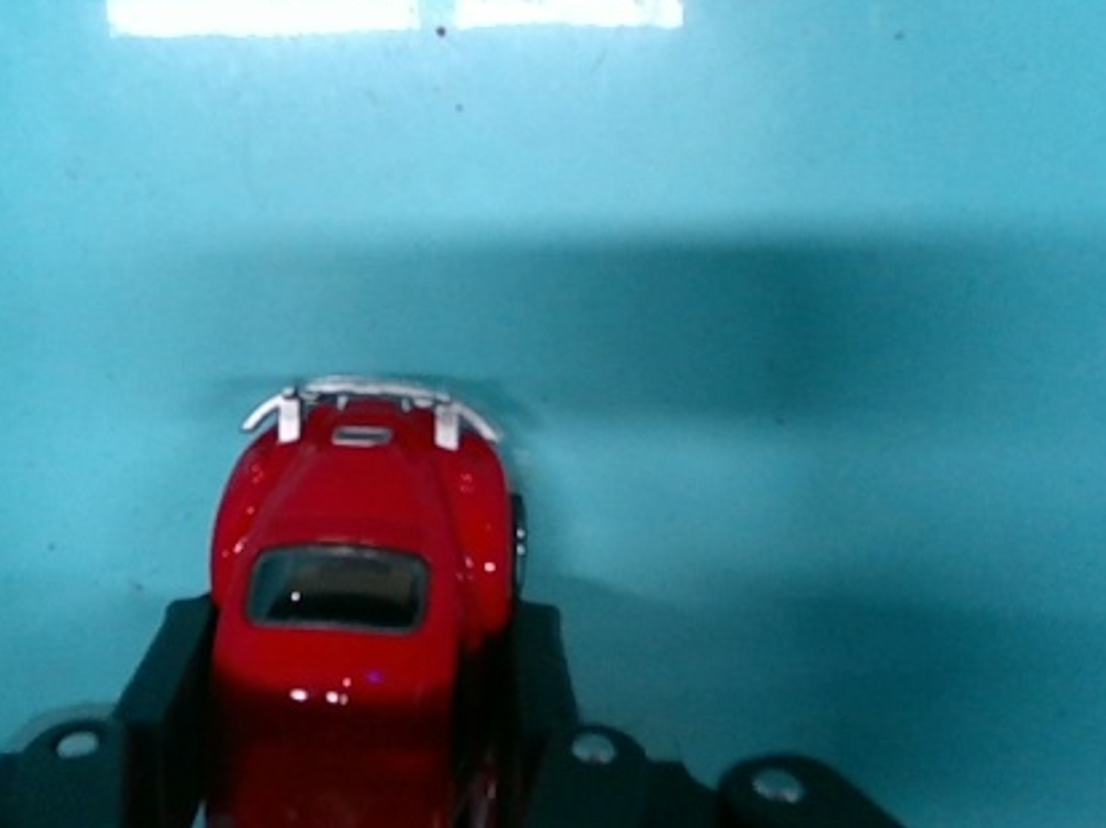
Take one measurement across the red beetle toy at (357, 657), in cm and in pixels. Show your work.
True span ≈ 4.0 cm
Edges: (210, 653), (499, 662)
Span in the image = √((499 - 210)² + (662 - 653)²) = 289 px
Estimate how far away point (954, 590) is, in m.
0.17
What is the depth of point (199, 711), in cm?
14.0
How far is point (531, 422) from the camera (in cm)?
17.0
